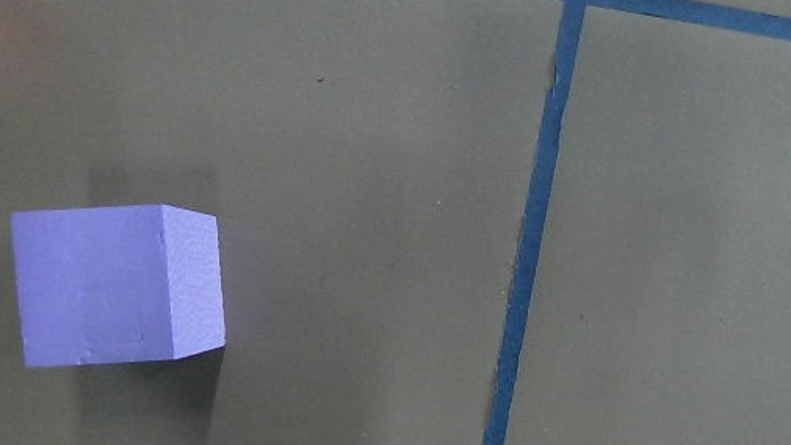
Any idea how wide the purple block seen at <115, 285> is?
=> 8.3 centimetres
